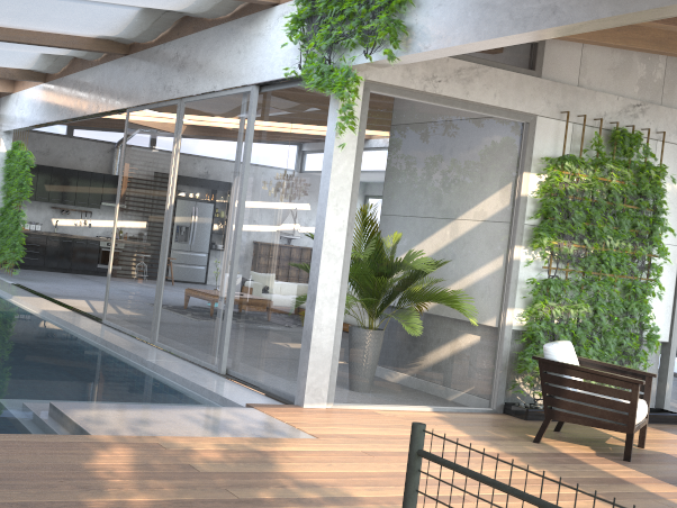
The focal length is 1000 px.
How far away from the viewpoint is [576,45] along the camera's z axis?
30.0ft

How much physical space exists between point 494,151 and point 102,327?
18.3ft

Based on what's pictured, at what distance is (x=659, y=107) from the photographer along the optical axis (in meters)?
9.67

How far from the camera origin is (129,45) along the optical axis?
1257 cm

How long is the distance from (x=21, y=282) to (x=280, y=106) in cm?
1002

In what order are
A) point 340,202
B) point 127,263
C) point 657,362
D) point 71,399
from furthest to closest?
point 127,263 > point 657,362 > point 340,202 > point 71,399

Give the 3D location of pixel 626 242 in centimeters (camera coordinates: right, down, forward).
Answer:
(261, -11, 930)

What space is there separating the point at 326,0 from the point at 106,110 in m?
5.93

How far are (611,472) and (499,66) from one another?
3.58 meters

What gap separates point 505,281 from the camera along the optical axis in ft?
29.3

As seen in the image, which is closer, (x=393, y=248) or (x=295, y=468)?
(x=295, y=468)

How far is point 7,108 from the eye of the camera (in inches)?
728

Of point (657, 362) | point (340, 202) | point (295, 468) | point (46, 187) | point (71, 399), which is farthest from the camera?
point (46, 187)

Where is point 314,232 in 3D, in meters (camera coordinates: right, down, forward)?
(-0.20, -0.18, 8.21)

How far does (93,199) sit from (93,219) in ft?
1.94

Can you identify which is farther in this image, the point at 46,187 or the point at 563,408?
the point at 46,187

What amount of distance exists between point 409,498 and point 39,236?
65.2 feet

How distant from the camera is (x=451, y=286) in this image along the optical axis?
340 inches

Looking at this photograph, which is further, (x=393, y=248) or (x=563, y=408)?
(x=393, y=248)

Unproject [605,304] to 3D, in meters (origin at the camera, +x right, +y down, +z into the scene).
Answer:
(2.41, 0.45, 9.27)

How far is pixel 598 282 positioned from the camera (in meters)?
9.18

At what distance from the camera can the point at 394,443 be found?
6931mm

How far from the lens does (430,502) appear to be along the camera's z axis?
17.7 ft
